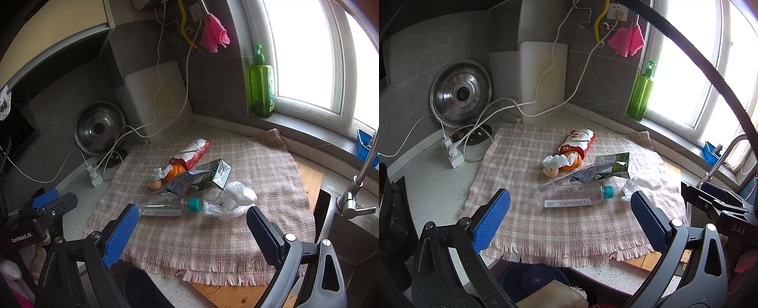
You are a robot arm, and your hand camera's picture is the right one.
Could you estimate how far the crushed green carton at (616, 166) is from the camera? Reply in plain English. 37.8 centimeters from the camera.
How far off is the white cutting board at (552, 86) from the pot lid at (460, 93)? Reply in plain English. Looks like 41.8 centimeters.
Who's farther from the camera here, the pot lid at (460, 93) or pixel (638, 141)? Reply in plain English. Pixel (638, 141) sits farther back.
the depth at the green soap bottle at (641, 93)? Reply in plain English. I'd say 57.5 centimeters.
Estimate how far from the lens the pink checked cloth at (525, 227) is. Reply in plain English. It's 28.9 centimeters away.
